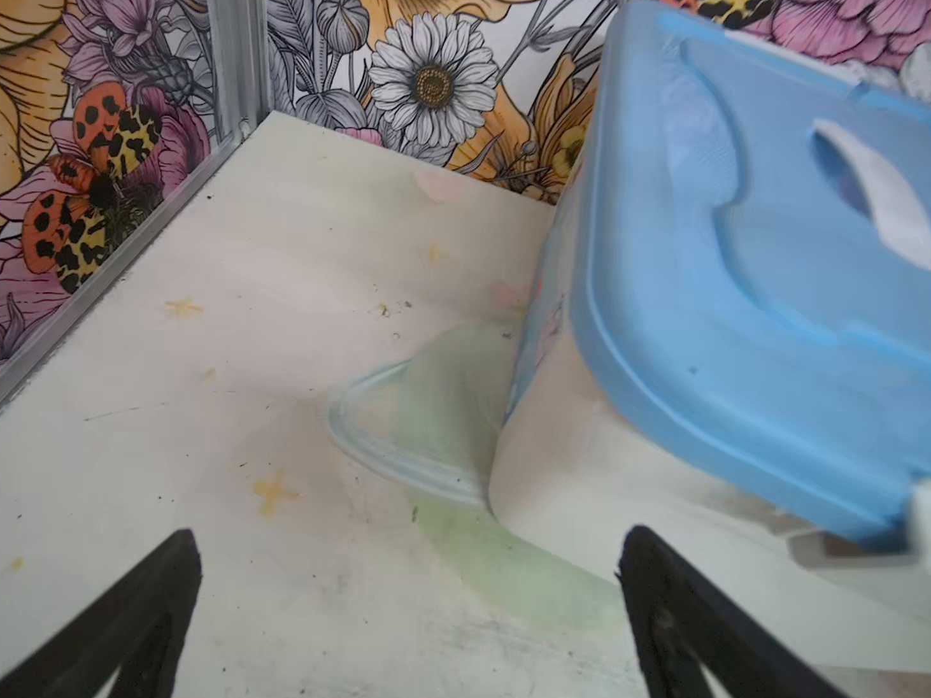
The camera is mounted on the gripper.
What direction, left or right, puts the gripper in line with the light-blue lid seen at <776, 274>? -> right
How far above or below the gripper's pointing line is the light-blue lid seen at <776, 274> in the wrist camera image? Answer in centimetres. -> up: 3.9
The light-blue lid seen at <776, 274>: still ahead of the fingertips after they advance 3 centimeters in the direction they face? True or false? -> true
